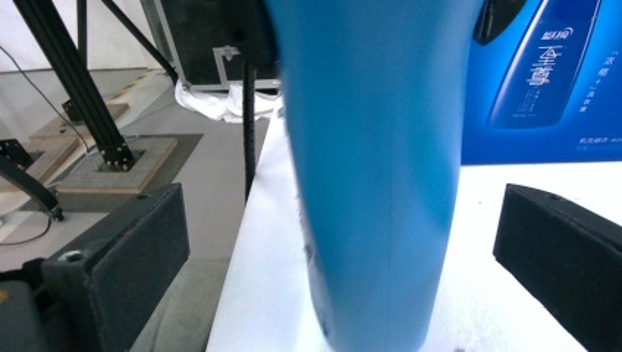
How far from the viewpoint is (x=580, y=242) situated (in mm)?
68

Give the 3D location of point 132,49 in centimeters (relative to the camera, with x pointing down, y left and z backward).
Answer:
(-108.8, 153.0, -272.7)

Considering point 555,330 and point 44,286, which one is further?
point 555,330

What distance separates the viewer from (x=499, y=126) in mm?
308

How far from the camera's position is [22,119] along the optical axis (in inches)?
83.29

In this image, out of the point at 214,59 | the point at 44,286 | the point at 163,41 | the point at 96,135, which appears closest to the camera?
the point at 44,286

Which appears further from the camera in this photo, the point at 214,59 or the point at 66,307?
the point at 214,59

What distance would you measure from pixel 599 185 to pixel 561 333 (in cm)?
17.9

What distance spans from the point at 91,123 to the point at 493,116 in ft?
5.423

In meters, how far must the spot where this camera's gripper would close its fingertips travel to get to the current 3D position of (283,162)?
0.258

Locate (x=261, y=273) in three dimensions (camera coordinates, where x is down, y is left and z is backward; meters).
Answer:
(0.077, 0.038, -0.250)

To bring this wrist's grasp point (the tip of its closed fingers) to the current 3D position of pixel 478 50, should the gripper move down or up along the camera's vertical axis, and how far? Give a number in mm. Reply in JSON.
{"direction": "up", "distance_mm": 111}

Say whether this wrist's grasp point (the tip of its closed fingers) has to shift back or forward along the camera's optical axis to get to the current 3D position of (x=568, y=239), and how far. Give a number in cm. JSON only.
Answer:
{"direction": "back", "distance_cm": 4.2}

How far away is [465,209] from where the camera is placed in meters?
0.290

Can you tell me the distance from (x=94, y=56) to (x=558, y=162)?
3.421 metres

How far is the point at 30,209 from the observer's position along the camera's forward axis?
4.605ft

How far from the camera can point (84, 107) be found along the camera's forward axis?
1407 millimetres

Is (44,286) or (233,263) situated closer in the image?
(44,286)

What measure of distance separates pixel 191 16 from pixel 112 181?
1.104 m

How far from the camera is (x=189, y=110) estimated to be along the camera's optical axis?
2.058 meters

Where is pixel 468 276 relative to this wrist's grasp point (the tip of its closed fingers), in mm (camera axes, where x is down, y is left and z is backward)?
(69, -109, -124)

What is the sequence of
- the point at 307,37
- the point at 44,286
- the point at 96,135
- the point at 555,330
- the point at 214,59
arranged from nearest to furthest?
1. the point at 44,286
2. the point at 307,37
3. the point at 555,330
4. the point at 96,135
5. the point at 214,59

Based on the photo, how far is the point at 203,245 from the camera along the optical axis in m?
1.161

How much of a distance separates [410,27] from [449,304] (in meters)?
0.205

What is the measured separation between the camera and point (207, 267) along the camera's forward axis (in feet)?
1.240

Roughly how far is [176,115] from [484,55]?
2.037 meters

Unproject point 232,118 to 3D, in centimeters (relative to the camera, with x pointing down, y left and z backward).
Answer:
(-34.3, 46.5, -190.5)
